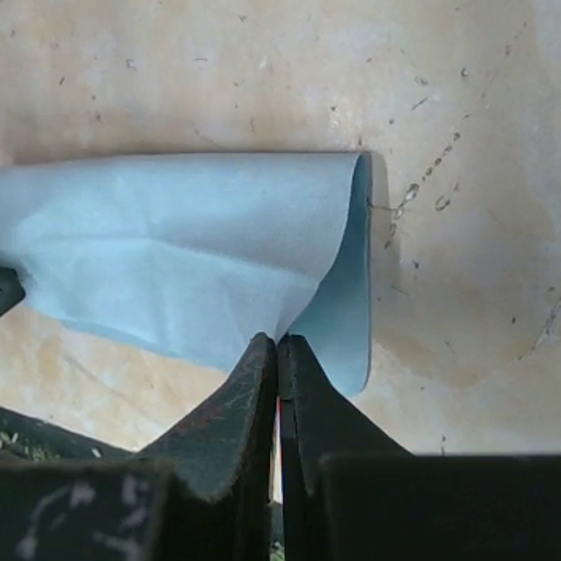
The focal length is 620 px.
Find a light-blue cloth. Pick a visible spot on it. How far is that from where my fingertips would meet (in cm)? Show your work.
Where the fingertips would meet: at (283, 345), depth ≈ 14.9 cm
Light-blue cloth: at (177, 255), depth ≈ 17.8 cm
Forward = object depth - fingertip depth = 17.8 - 14.9 = 2.9 cm
Right of the fingertips ≈ -3.1 cm
Down from the fingertips ≈ -2.2 cm
Straight-line distance = sqrt(forward^2 + right^2 + down^2) = sqrt(2.9^2 + (-3.1)^2 + (-2.2)^2) = 4.8 cm
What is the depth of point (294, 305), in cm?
15.6
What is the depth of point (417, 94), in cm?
13.6
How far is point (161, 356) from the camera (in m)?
0.204
